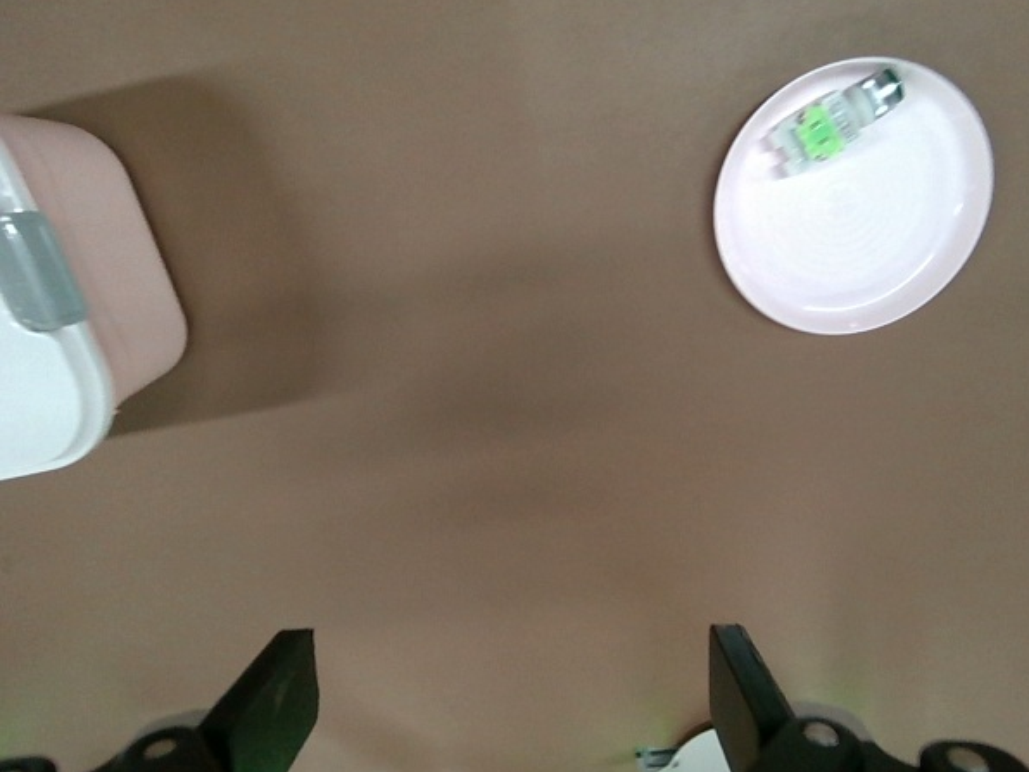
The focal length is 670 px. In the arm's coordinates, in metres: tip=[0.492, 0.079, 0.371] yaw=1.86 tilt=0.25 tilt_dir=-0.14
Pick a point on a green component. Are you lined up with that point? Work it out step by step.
Green component: pixel (819, 135)
Going straight down, the gripper lands at: (587, 309)
Error right in the image ≈ 0.153 m
Error up in the image ≈ 0.124 m
Image right, in the arm's axes = (cos(yaw), sin(yaw)) = (cos(1.86), sin(1.86)) = (-0.285, 0.958)
Image up, in the arm's axes = (-sin(yaw), cos(yaw)) = (-0.958, -0.285)
Move = error right · image right + error up · image up = 0.153 · (-0.285, 0.958) + 0.124 · (-0.958, -0.285) = (-0.162, 0.111) m
Goal = tip + move = (0.492, 0.079) + (-0.162, 0.111) = (0.330, 0.190) m
Length of the move = √((-0.162)² + 0.111²) = 0.196 m
Lined up (within 0.02 m)? 0.196 ≥ 0.02, so no
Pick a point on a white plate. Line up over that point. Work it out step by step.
White plate: pixel (838, 247)
Going straight down, the gripper lands at: (587, 309)
Error right in the image ≈ 0.182 m
Error up in the image ≈ 0.048 m
Image right, in the arm's axes = (cos(yaw), sin(yaw)) = (cos(1.86), sin(1.86)) = (-0.285, 0.958)
Image up, in the arm's axes = (-sin(yaw), cos(yaw)) = (-0.958, -0.285)
Move = error right · image right + error up · image up = 0.182 · (-0.285, 0.958) + 0.048 · (-0.958, -0.285) = (-0.098, 0.161) m
Goal = tip + move = (0.492, 0.079) + (-0.098, 0.161) = (0.394, 0.240) m
Length of the move = √((-0.098)² + 0.161²) = 0.188 m
Lined up before the move (within 0.02 m)? 0.188 ≥ 0.02, so no
